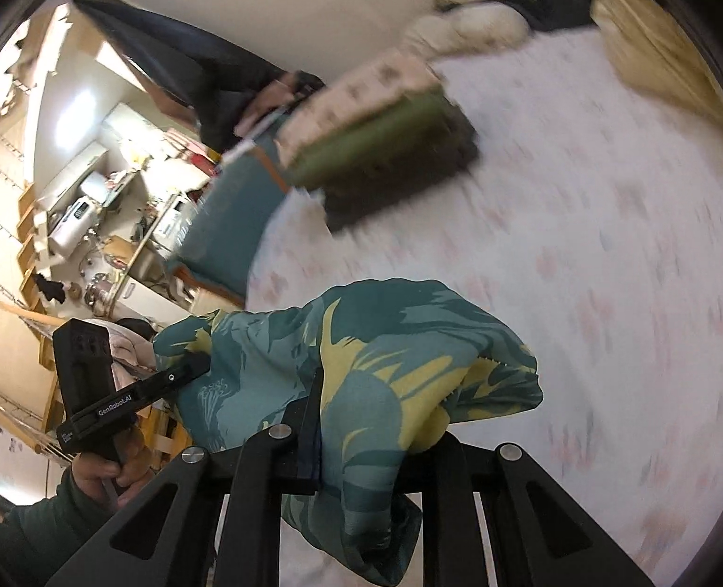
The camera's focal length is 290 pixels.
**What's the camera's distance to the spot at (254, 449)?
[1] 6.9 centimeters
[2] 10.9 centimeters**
[1] 6.9 centimeters

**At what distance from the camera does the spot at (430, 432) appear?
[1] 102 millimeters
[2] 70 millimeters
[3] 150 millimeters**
[2] 70 millimeters

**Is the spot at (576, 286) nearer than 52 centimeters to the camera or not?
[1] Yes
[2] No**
[1] Yes

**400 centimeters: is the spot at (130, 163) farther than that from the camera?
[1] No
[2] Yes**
[1] No

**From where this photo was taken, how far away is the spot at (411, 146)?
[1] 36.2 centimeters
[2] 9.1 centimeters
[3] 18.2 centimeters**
[1] 36.2 centimeters

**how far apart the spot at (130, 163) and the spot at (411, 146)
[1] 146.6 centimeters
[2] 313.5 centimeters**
[2] 313.5 centimeters

